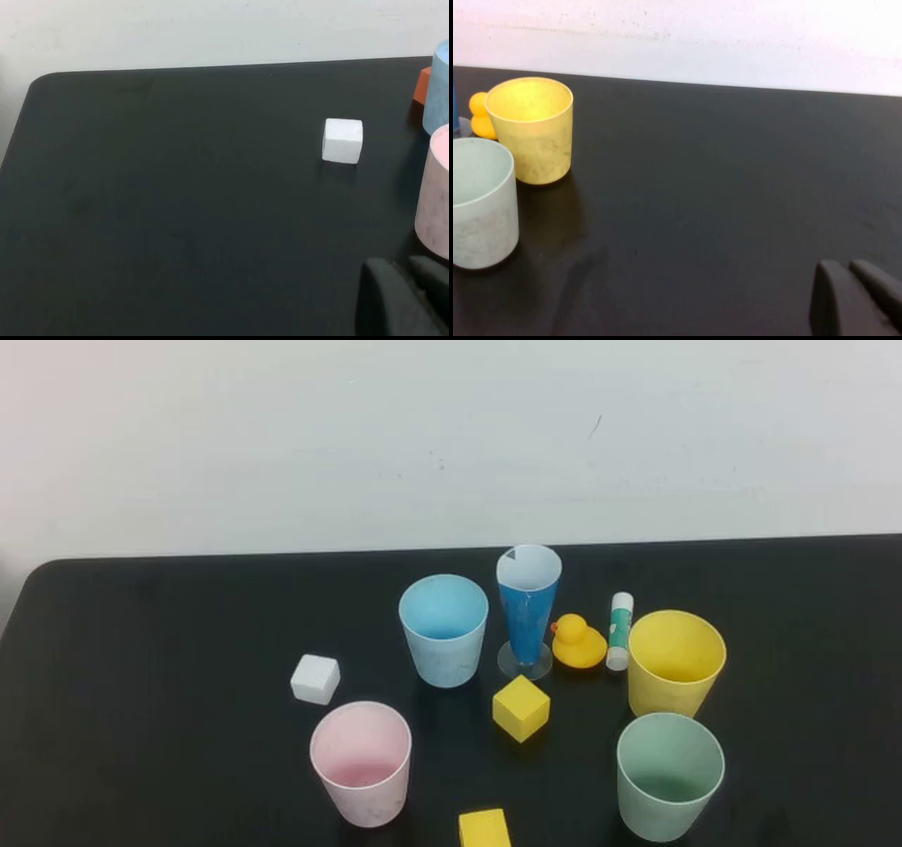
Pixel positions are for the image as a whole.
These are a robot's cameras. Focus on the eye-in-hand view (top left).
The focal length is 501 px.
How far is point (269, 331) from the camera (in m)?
0.341
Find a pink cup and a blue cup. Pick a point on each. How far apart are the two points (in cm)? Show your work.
Pink cup: at (448, 192), depth ≈ 34.7 cm
Blue cup: at (448, 83), depth ≈ 46.0 cm
Difference across the image ≈ 10.8 cm
Depth difference = 46.0 − 34.7 = 11.3 cm
Straight-line distance = √(difference across the image² + depth difference²) = √(10.8² + 11.3²) = 15.6 cm
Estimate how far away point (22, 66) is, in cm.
62.7
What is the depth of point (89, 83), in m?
0.609
